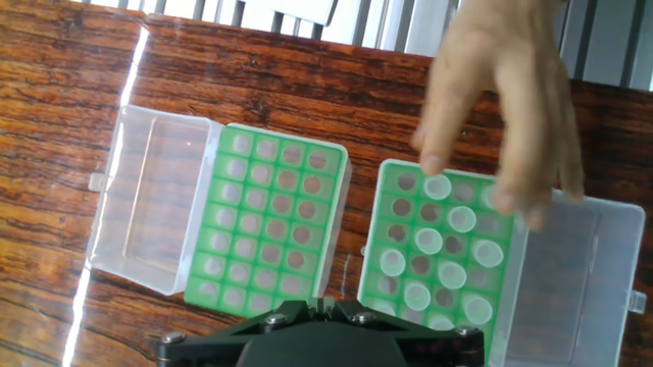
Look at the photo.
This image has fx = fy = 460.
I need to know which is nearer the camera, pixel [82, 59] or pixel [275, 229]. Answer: pixel [275, 229]
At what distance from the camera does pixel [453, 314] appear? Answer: 28.2 centimetres
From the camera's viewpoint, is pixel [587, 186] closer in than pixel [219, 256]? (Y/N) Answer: N
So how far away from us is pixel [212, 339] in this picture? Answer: 12.9 centimetres
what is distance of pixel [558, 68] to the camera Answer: 28.2 centimetres
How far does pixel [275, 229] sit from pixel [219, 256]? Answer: 4.2 centimetres
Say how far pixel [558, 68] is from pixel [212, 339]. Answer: 25.6 centimetres
